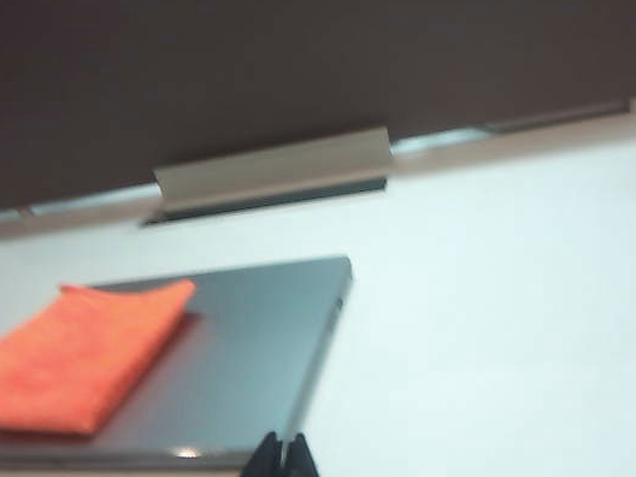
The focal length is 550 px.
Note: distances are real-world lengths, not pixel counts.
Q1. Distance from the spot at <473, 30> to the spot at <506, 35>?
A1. 41 mm

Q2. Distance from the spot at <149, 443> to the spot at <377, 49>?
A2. 566 mm

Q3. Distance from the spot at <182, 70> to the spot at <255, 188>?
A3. 198 mm

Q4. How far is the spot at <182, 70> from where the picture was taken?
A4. 805 mm

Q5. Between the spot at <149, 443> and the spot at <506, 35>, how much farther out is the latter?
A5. 333 mm

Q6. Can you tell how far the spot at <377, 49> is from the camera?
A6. 727 mm

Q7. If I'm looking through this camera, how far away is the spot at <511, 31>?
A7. 678 mm

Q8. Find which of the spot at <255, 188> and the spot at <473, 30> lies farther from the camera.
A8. The spot at <255, 188>

